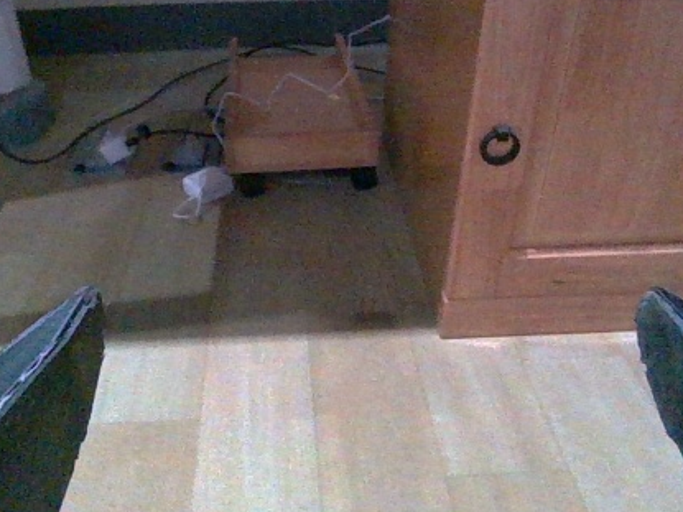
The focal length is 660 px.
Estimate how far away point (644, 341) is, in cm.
10.0
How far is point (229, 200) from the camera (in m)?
1.112
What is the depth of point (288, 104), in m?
1.267
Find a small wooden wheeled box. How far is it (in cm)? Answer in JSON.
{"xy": [287, 125], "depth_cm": 118.0}
